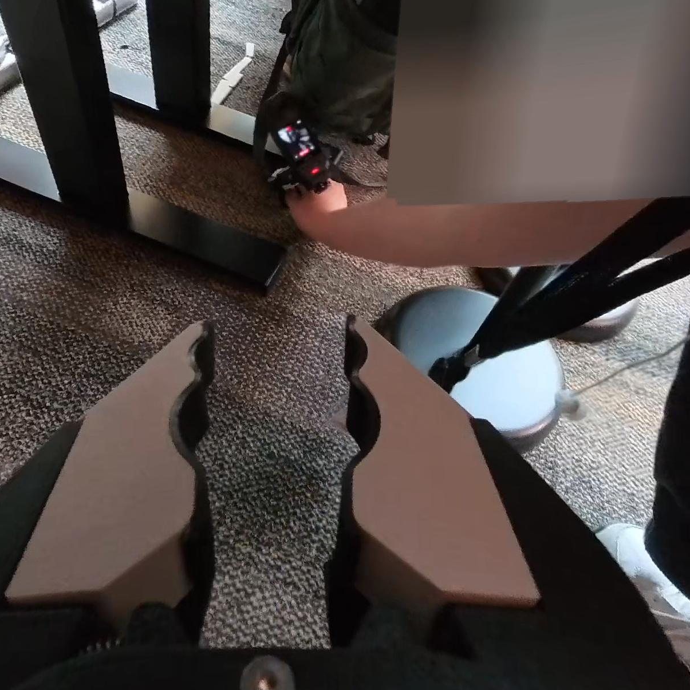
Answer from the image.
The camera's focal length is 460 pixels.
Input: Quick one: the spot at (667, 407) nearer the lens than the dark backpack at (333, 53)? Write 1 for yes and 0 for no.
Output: 1
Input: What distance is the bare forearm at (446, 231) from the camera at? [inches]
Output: It's about 16.0in away.
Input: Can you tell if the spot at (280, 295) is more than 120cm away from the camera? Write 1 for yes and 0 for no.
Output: 0
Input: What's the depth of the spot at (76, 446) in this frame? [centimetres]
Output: Approximately 8.0cm.
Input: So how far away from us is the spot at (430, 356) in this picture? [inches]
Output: Its depth is about 23.0in.
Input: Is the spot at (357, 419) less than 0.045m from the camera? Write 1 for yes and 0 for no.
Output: 0
